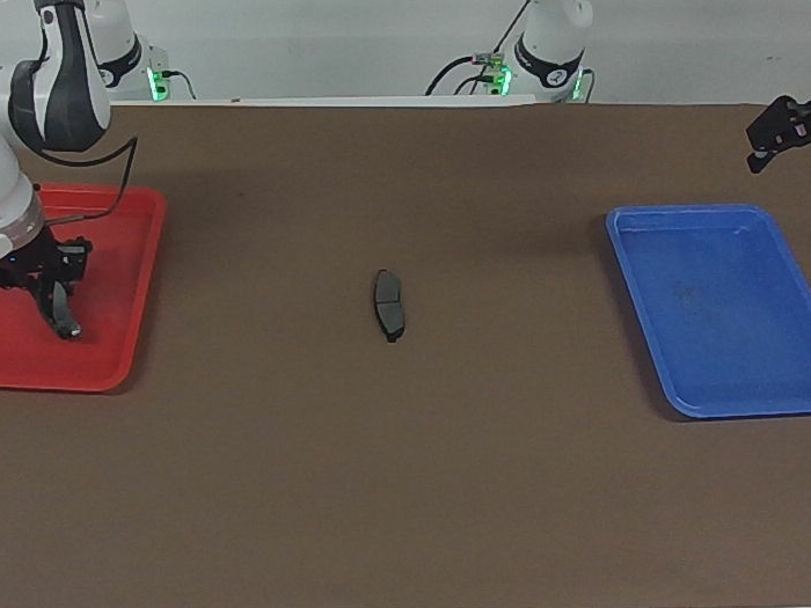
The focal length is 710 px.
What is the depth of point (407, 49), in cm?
194.0
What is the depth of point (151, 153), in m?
1.18
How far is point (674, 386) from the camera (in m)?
0.93
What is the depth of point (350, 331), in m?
0.99
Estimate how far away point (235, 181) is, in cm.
114.6
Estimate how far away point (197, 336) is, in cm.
98.0
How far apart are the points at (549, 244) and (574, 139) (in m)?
0.23
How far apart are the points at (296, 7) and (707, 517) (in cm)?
144.5
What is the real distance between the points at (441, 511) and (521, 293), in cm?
33.8
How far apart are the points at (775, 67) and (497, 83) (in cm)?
113.9
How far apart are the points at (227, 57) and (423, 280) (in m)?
1.14
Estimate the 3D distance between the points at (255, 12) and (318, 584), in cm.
142.4
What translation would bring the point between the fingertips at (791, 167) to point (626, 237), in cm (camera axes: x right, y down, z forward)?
-7.5, 7.8, 26.9
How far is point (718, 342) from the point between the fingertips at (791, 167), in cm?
29.1
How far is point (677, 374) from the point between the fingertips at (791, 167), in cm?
30.6
